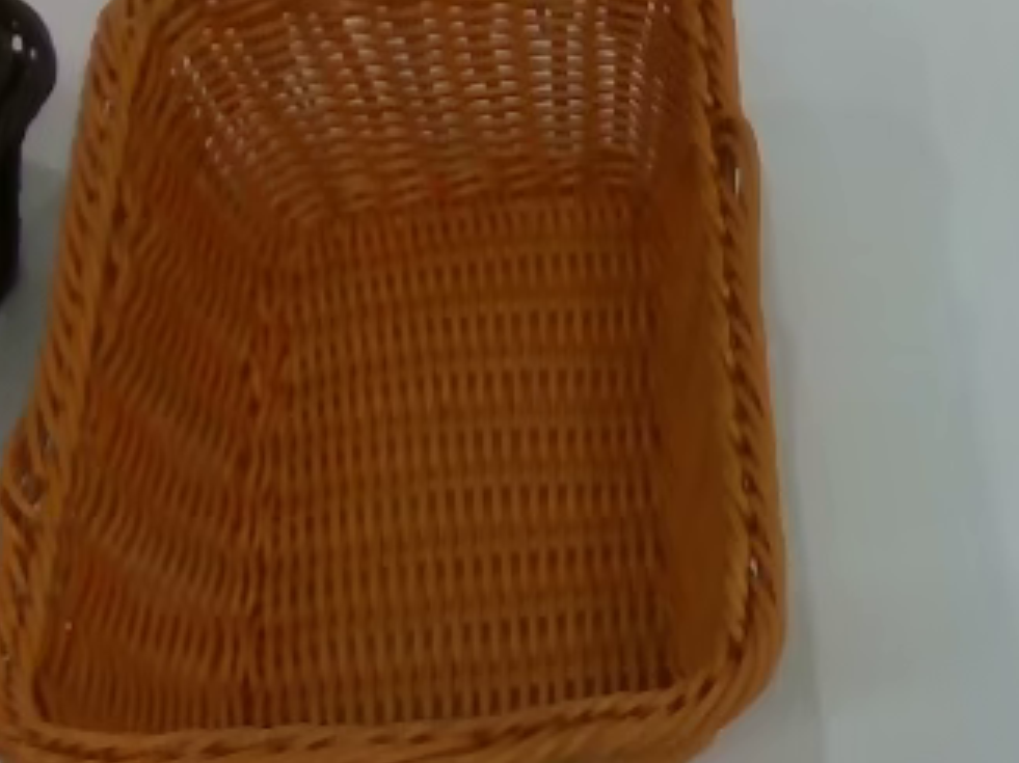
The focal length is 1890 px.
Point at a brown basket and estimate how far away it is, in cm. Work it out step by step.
Pixel: (384, 502)
Endpoints: (51, 330), (768, 393)
Size in pixels = sqrt((768 - 51)^2 + (393 - 330)^2) = 720 px
Actual size ≈ 19.8 cm
Distance = focal length * actual size / size in pixels = 1890 * 19.8 / 720 = 52.0 cm
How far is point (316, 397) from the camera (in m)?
0.602
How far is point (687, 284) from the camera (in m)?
0.561
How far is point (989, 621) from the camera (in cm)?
54.6
